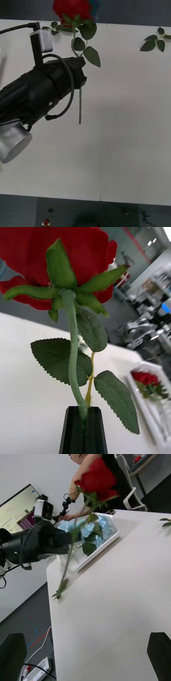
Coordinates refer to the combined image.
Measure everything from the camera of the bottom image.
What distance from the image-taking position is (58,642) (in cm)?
52.2

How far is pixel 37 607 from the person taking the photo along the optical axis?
95.17 inches

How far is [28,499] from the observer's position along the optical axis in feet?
6.597

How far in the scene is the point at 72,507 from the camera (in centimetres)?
234.1

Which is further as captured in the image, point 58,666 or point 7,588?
point 7,588

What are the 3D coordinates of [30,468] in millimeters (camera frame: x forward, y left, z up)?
(1954, 752, 1409)

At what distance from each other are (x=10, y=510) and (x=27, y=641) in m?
1.853

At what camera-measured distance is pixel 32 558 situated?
1.108 ft

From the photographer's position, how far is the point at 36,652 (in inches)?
65.87

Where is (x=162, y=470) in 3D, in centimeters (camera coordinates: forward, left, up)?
(246.4, -139.0, 173.7)

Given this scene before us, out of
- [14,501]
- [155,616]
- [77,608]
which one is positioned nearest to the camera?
[155,616]

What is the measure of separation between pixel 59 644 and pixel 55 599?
266 millimetres

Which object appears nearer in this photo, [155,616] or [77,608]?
[155,616]

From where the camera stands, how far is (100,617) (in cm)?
47.6

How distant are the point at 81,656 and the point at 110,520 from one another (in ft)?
2.060

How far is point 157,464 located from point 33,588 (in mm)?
3207

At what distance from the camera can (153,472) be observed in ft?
7.985
